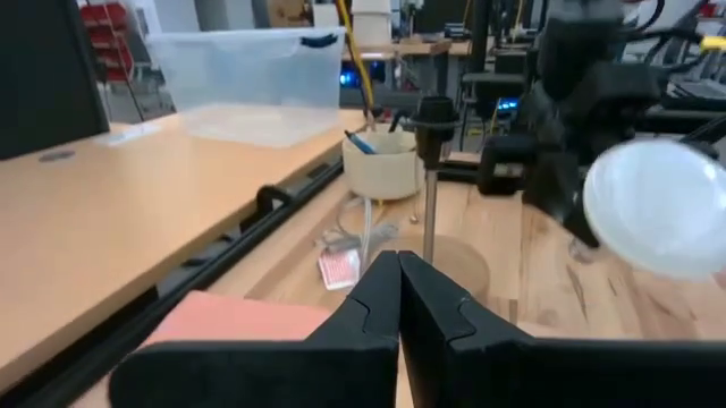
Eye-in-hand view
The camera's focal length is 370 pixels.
Input: Between the spot at pixel (563, 239) and the black socket located at (432, 111), how far is it? Give it in cm.
Output: 32.3 centimetres
Input: Now determine: the spot at pixel (148, 193) or the black socket located at (432, 111), which is farther from the camera?
Output: The spot at pixel (148, 193)
Input: How far is the spot at pixel (148, 193) away from the spot at pixel (354, 186)? Give it in cm.
Output: 40.4 centimetres
Input: Which of the two, the spot at pixel (368, 150) or the spot at pixel (605, 122), is further from the camera?
Output: The spot at pixel (368, 150)
Input: In this picture, how far from the camera is the spot at pixel (563, 239)? Give it in cm.
Output: 53.7 centimetres
